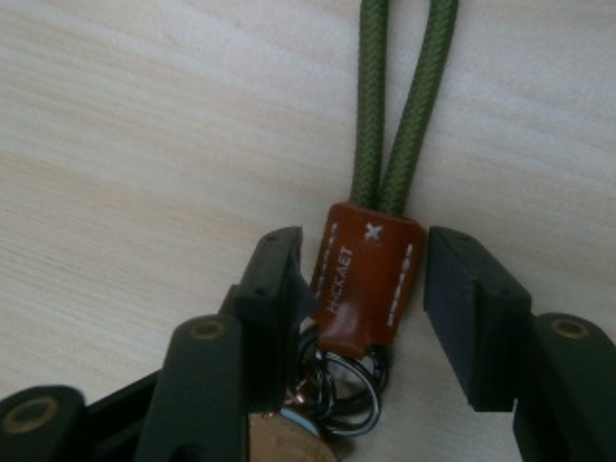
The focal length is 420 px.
Prompt: Looking at this photo, is point [461, 191] or point [58, 291] farther from where the picture was taken? Format: JSON
Response: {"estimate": "point [58, 291]"}

Prompt: Is point [434, 422] out past 6 centimeters from the camera? Format: JSON
Response: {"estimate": true}

Prompt: At what distance from the camera does point [412, 145] appear, in cm? Format: JSON
Response: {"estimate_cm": 10.8}

Prompt: Which is nearest the camera out of point [486, 210] and point [203, 154]? Format: JSON
Response: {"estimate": "point [486, 210]"}

Prompt: Tell me the distance from the camera to point [58, 81]. Give it in cm. Format: JSON
Response: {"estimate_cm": 14.2}

Prompt: how far is point [486, 210] from point [203, 154] in real life
Give it in cm. Format: JSON
Response: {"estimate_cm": 8.4}

